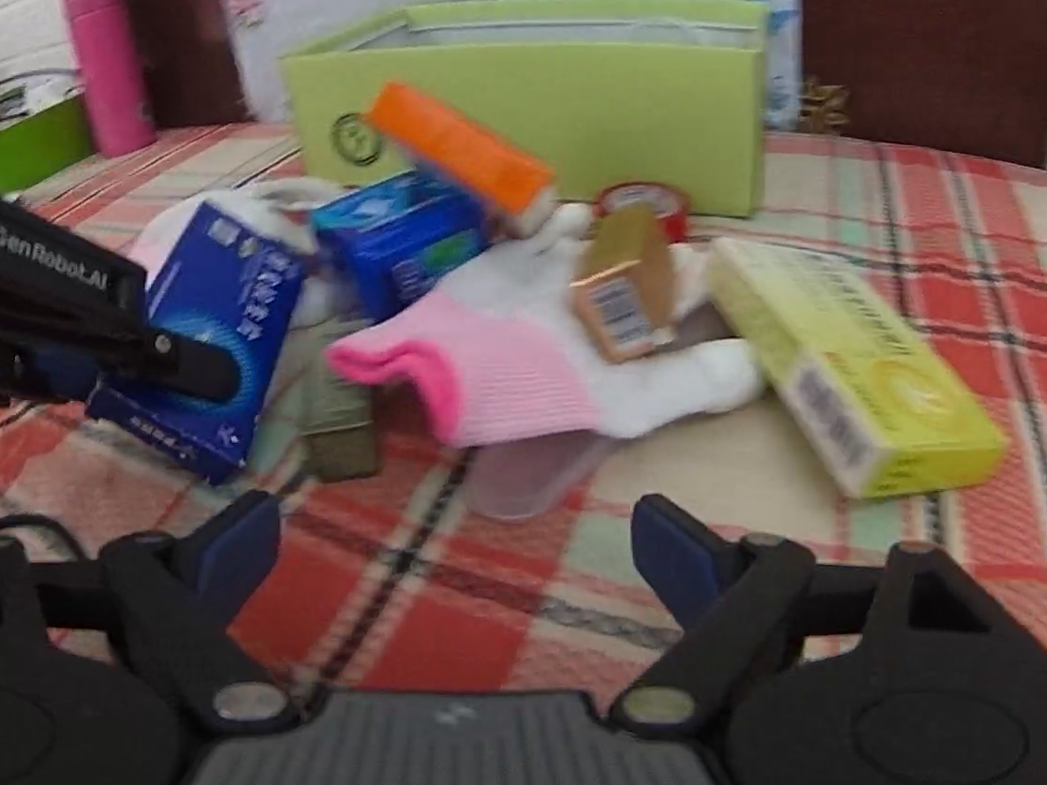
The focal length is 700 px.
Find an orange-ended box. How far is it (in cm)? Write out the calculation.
Pixel: (515, 184)
Opposite edges: (383, 89), (550, 213)
Apparent size = √((550 − 383)² + (213 − 89)²) = 208 px
Physical size ≈ 7.2 cm
Depth = focal length × physical size ÷ apparent size = 700 × 7.2 ÷ 208 = 24.2 cm
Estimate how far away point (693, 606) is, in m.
0.10
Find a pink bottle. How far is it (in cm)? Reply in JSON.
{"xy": [120, 121], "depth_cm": 62.7}
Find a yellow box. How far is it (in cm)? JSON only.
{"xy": [890, 417], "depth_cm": 16.8}
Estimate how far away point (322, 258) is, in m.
0.28
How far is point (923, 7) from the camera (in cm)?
35.2
